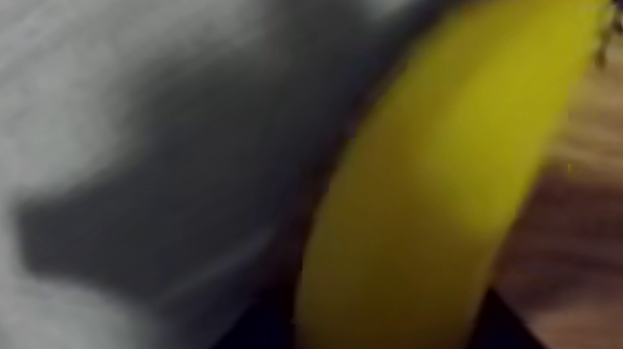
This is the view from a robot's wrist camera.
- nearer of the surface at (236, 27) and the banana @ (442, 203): the banana @ (442, 203)
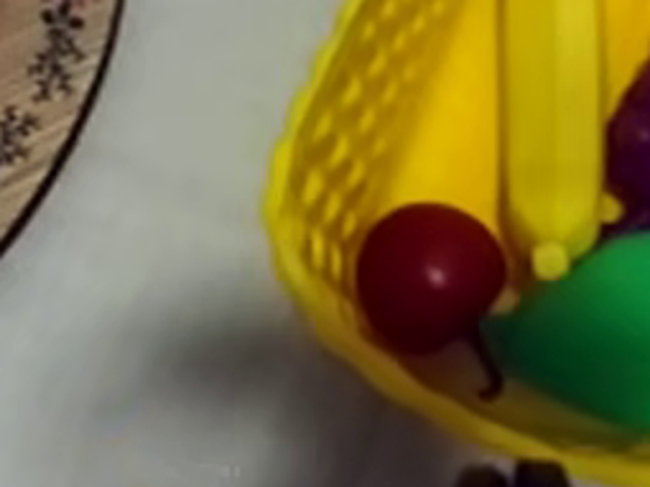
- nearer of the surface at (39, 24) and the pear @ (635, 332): the pear @ (635, 332)
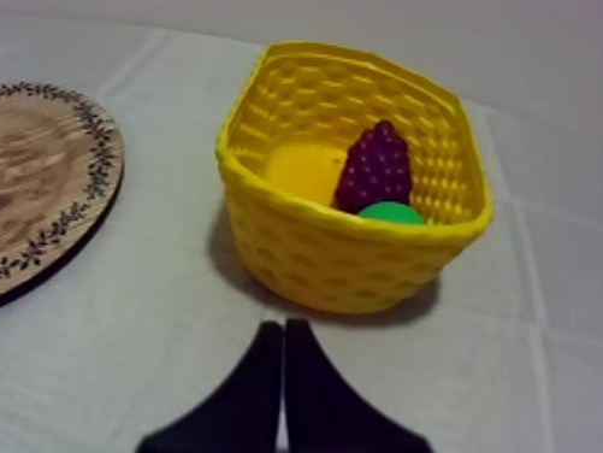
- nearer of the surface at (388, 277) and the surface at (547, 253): the surface at (388, 277)
